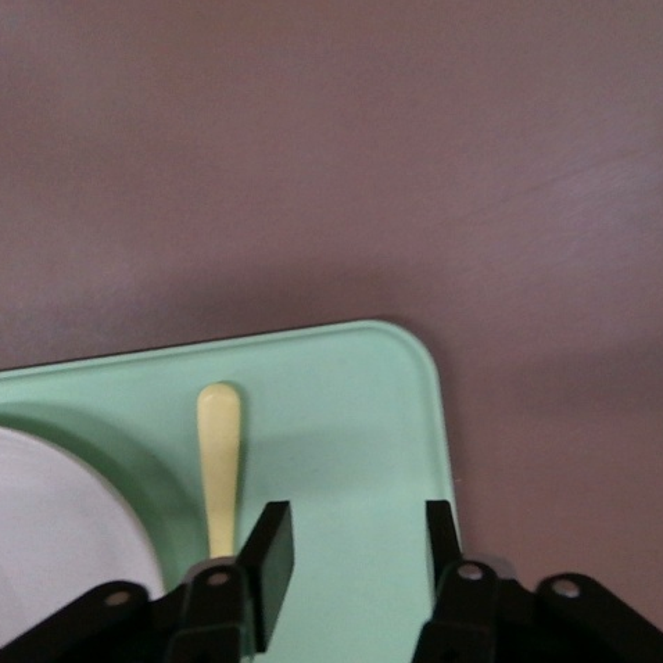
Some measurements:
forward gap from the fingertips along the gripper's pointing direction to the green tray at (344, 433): 0.119 m
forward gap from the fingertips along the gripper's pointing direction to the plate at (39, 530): 0.121 m
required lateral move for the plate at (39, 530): left
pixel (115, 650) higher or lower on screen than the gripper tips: lower
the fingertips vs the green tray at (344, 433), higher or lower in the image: lower
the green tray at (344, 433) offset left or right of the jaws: left 0.014 m
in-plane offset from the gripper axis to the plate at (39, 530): left 0.181 m, then down 0.063 m
